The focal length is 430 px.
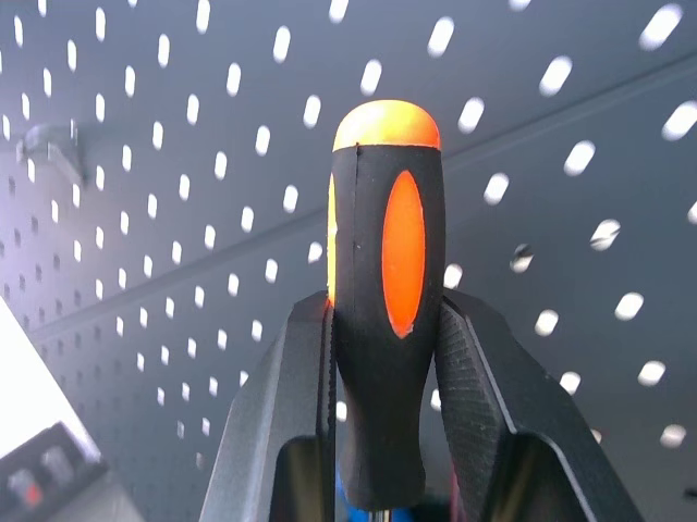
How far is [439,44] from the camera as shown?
0.434 feet

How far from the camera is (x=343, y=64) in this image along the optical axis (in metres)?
0.145

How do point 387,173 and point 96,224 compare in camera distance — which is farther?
point 96,224

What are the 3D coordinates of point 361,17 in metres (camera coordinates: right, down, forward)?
(0.004, -0.080, 0.137)

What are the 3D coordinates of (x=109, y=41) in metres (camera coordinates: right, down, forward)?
(-0.098, -0.091, 0.173)

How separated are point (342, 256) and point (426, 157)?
0.025 m

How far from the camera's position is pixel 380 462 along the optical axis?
90 mm

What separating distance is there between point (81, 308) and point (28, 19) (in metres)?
0.143

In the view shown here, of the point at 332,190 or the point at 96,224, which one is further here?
the point at 96,224

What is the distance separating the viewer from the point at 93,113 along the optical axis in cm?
19.0

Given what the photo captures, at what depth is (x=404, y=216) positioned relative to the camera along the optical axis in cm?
8.0

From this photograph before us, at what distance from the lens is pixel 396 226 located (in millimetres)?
80

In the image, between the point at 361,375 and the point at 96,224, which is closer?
the point at 361,375

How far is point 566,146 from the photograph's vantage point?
12.9cm

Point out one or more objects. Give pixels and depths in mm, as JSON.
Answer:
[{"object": "slim screwdriver", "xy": [388, 272], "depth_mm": 81}]

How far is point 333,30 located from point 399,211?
0.307 ft

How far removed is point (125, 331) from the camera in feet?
0.742

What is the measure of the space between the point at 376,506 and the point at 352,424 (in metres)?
0.020
